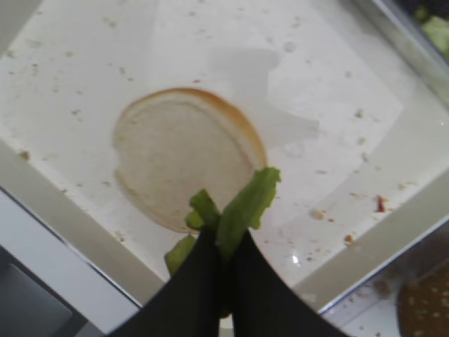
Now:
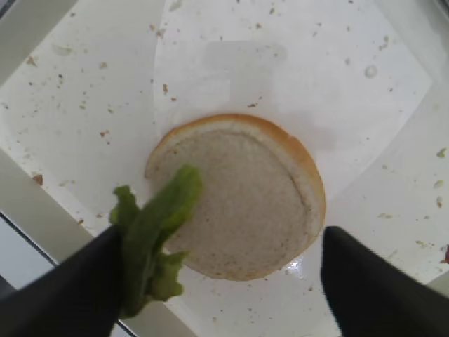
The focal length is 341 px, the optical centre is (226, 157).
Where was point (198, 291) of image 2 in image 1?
[168, 246]
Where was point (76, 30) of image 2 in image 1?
[44, 25]
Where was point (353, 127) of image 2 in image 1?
[285, 94]
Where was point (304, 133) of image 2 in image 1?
[244, 102]
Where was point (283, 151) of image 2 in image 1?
[224, 117]
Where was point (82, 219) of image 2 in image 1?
[65, 189]
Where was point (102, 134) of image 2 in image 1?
[74, 113]
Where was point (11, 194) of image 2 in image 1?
[1, 167]
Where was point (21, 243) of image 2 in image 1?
[14, 213]
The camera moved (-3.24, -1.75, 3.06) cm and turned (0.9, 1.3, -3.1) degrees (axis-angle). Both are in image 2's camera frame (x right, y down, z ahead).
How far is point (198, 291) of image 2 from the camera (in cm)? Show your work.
Match in image 1: (168, 246)
Lens distortion: small
Without the rotation = (168, 246) rotated by (-0.9, -1.3, 3.1) degrees = (155, 249)
Shift in x = 155 - 198 = -43 px
Pixels from centre = 155 - 226 = -71 px
Depth = (focal length · move right - pixels from centre · move ahead) / shift = (341 · (-3.24) - (-71) · 3.06) / (-43) = (-1104.84 - (-217.26)) / (-43) = -887.58 / (-43) = 20.6 cm
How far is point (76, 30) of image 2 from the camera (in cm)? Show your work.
Match in image 1: (44, 25)
Lens distortion: small
Without the rotation = (44, 25) rotated by (-0.9, -1.3, 3.1) degrees = (42, 20)
Shift in x = 42 - 76 = -34 px
Pixels from centre = 42 - 226 = -184 px
Depth = (focal length · move right - pixels from centre · move ahead) / shift = (341 · (-3.24) - (-184) · 3.06) / (-34) = (-1104.84 - (-563.04)) / (-34) = -541.8 / (-34) = 15.9 cm
